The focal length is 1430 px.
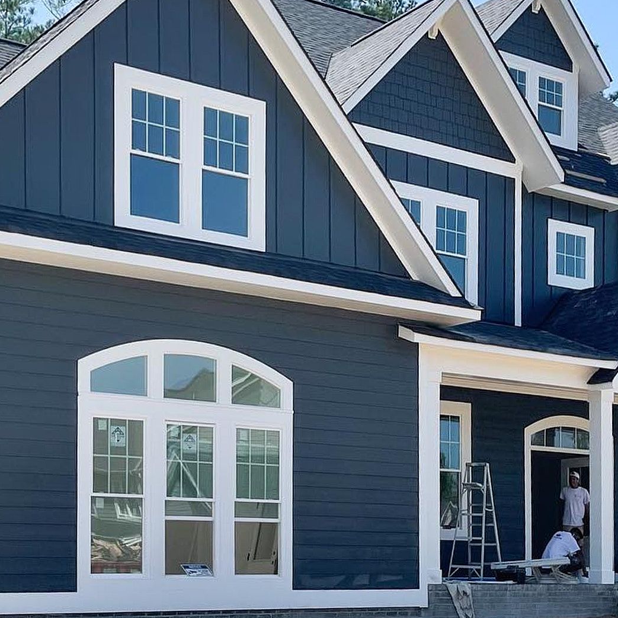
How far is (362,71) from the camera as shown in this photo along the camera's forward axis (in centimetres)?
1905

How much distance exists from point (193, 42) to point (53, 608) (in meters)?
6.10

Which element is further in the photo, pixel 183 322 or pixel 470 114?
pixel 470 114

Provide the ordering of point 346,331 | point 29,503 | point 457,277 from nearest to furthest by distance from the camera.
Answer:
point 29,503 < point 346,331 < point 457,277

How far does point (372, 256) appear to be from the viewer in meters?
17.1

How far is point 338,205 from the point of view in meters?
16.8

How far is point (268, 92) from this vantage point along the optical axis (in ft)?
53.0

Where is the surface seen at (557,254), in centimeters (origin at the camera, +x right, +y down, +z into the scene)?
(378, -83, 2184)

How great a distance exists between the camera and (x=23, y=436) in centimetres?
1361

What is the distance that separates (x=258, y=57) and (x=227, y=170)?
54.1 inches

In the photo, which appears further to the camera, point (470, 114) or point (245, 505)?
point (470, 114)

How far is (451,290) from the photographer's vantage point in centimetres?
1735

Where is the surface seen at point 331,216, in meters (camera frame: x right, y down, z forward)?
(0.26, -1.08, 16.73)

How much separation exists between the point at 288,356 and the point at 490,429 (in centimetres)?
557

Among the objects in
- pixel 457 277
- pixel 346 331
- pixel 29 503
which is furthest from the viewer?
pixel 457 277

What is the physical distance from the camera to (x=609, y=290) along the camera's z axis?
20719mm

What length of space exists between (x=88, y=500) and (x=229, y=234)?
3405 millimetres

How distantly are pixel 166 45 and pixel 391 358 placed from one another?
4554 mm

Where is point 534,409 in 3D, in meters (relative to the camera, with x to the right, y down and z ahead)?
(3.30, 1.47, 21.15)

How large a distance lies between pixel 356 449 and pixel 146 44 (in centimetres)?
515

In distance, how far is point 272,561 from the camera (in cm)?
1573

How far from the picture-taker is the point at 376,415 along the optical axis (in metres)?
16.8

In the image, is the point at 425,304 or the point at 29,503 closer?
the point at 29,503
